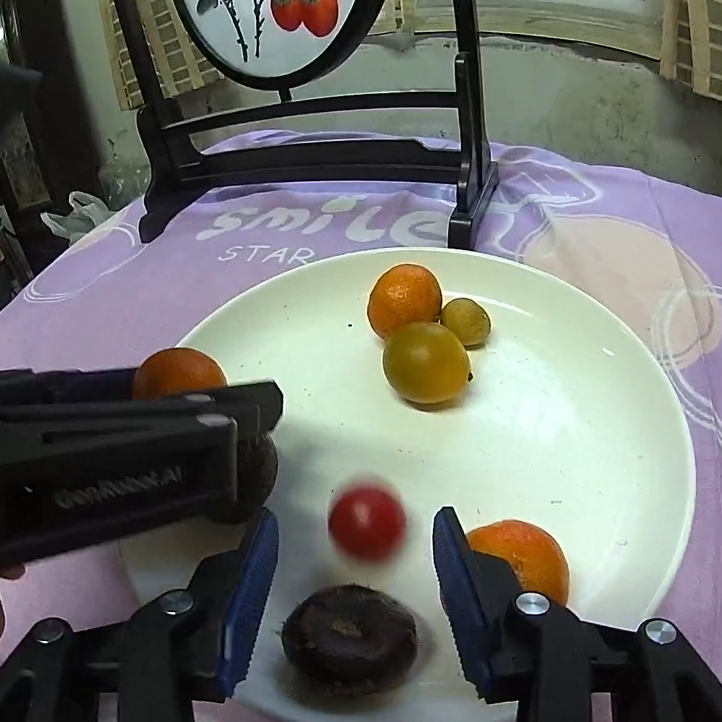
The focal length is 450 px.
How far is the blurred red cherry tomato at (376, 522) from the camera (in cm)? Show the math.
Physical size ≈ 2.9 cm
Opposite edges: (327, 522), (406, 522)
Size in the image = 406 − 327 = 79 px
Distance from the camera = focal length × physical size ÷ size in the image = 450 × 2.9 ÷ 79 = 16.5 cm
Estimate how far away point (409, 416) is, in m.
0.212
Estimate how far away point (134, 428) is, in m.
0.080
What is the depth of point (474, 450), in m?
0.193
